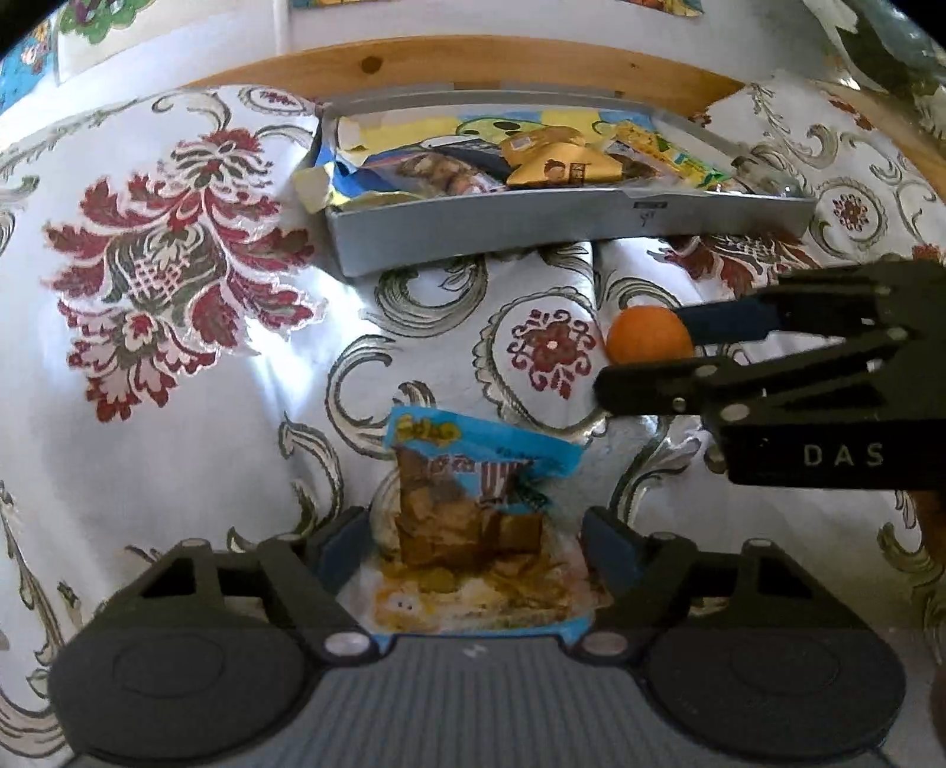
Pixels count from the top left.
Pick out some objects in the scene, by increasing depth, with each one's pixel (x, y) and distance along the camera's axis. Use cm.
- clear plastic snack packet: [479, 550], 13.4 cm
- blue snack bag: [498, 465], 14.3 cm
- gray box: [366, 240], 18.9 cm
- yellow snack packet: [556, 163], 21.1 cm
- gold snack packet: [696, 173], 22.9 cm
- clear plastic snack packet: [420, 171], 23.9 cm
- yellow snack packet: [515, 150], 25.7 cm

